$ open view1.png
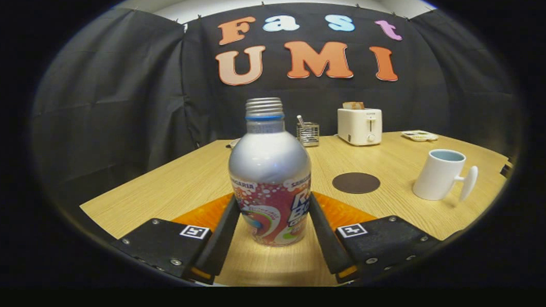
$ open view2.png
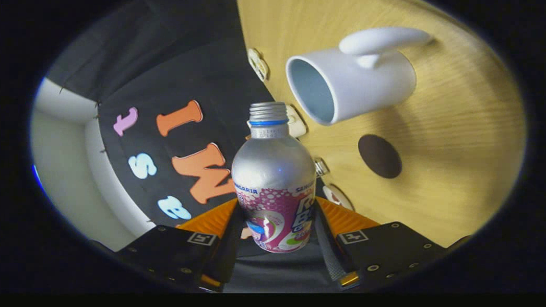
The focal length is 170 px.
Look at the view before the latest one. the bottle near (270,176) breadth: 5.9 centimetres
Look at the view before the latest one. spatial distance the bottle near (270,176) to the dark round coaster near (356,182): 25.4 centimetres
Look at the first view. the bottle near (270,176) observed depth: 10.5 centimetres
